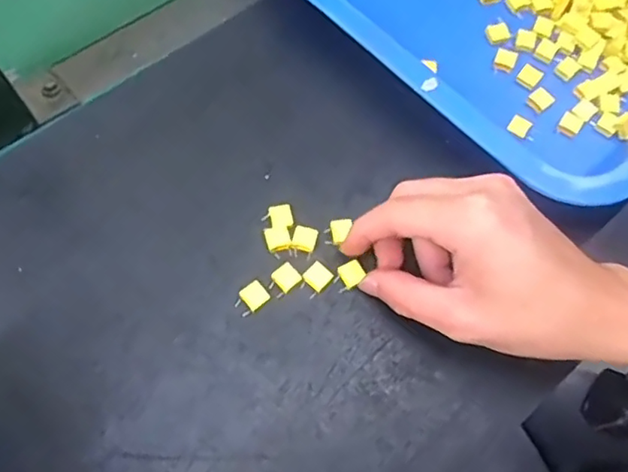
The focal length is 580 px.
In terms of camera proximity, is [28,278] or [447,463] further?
[28,278]

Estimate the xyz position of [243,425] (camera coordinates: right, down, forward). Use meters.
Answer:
(-0.036, 0.097, 0.299)

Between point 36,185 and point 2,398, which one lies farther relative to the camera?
point 36,185

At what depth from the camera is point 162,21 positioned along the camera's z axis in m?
0.408

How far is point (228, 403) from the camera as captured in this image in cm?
30.3

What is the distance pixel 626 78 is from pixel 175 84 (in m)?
0.296

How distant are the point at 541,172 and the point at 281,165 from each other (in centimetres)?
15.1

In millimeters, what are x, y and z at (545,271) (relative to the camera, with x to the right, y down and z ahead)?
(107, 16, 268)

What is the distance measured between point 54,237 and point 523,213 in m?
0.256

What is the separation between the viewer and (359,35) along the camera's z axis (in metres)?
0.357

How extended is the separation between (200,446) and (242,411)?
26mm

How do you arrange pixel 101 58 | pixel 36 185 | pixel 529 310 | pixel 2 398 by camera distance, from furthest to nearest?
pixel 101 58 → pixel 36 185 → pixel 2 398 → pixel 529 310

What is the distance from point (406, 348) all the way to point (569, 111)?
19.0 centimetres

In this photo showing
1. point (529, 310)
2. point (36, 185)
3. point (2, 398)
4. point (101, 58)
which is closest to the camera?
point (529, 310)

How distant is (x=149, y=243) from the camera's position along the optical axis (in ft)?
1.101

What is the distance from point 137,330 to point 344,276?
0.118 m

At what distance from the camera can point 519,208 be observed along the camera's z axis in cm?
27.6

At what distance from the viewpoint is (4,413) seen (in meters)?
0.297

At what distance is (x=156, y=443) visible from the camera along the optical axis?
293 millimetres

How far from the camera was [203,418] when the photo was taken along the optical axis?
11.79 inches

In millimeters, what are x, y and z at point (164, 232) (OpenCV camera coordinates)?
(-87, -2, 338)

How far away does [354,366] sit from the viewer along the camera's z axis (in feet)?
1.024

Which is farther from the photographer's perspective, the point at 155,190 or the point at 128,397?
the point at 155,190
